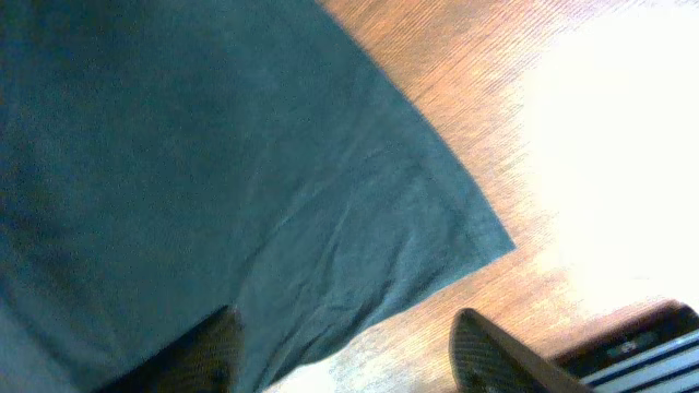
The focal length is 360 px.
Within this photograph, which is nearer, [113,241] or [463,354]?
[463,354]

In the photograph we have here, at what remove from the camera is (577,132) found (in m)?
0.227

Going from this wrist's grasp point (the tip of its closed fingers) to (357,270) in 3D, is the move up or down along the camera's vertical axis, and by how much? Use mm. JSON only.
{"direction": "down", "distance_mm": 28}

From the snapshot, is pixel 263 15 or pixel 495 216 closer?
pixel 263 15

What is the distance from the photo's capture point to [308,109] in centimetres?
25.2

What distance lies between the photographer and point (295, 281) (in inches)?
12.32

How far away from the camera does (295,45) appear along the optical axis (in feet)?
0.777

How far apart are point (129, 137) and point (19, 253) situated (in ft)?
0.668

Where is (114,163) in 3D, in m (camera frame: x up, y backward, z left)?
(0.027, -0.298, 0.196)

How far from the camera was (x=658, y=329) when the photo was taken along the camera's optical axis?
270 millimetres

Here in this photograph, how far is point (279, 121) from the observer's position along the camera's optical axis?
0.259 m

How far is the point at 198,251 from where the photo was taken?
318 mm

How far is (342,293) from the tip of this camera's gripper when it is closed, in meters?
0.220

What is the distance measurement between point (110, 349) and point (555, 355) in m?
0.439

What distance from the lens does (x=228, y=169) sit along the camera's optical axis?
0.923 feet

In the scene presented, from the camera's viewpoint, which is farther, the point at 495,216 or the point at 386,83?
the point at 495,216

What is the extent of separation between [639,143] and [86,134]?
40.8cm

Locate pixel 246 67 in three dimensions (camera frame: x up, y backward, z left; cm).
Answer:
(9.0, -24.8, 7.0)

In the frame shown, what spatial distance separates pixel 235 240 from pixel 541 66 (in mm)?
263

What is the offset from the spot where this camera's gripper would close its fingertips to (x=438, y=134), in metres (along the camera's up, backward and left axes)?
(0.076, -0.149, -0.064)

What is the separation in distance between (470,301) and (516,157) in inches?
4.90

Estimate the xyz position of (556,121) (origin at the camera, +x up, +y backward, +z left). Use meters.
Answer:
(0.048, -0.227, -0.136)

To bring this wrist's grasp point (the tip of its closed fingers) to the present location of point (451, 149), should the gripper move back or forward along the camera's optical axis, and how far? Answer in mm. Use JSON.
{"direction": "forward", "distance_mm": 151}

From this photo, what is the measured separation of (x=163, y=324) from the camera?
0.358 m

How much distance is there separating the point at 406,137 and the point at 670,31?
0.157 m

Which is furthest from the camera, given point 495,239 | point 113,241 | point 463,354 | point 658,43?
point 113,241

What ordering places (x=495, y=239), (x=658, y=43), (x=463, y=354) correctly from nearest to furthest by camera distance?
(x=463, y=354) < (x=658, y=43) < (x=495, y=239)
